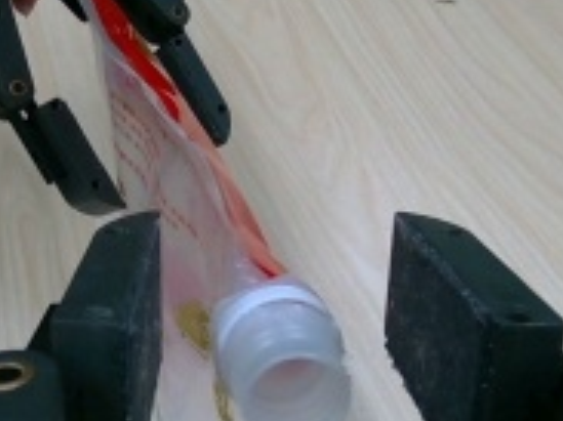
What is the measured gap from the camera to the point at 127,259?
0.085 m

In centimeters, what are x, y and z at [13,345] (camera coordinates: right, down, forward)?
(-12.5, 6.3, 30.1)

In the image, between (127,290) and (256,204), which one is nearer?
(127,290)

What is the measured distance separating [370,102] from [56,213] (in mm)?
197

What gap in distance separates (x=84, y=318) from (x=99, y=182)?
13.6 cm

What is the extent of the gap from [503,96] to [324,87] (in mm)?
109

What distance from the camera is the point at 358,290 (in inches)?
13.10

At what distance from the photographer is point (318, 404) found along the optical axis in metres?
0.108

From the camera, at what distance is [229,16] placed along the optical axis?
458 millimetres

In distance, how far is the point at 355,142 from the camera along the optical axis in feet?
1.290

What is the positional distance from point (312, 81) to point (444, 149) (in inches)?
3.60

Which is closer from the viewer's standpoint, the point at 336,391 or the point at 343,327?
the point at 336,391

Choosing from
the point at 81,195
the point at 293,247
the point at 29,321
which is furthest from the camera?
the point at 293,247

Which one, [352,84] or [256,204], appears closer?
[256,204]

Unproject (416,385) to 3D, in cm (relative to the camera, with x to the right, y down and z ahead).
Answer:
(1.9, 2.4, 9.5)

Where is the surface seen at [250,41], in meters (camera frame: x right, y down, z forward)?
(-0.021, -0.111, 0.443)

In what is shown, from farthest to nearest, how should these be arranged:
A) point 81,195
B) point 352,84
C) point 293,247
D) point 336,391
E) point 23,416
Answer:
1. point 352,84
2. point 293,247
3. point 81,195
4. point 336,391
5. point 23,416

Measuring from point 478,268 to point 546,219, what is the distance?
0.995 feet

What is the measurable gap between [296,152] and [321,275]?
0.273 feet

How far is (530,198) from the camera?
376 mm

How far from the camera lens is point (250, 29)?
1.483 feet

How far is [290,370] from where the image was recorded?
0.342 ft

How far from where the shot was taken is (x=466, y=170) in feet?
1.264
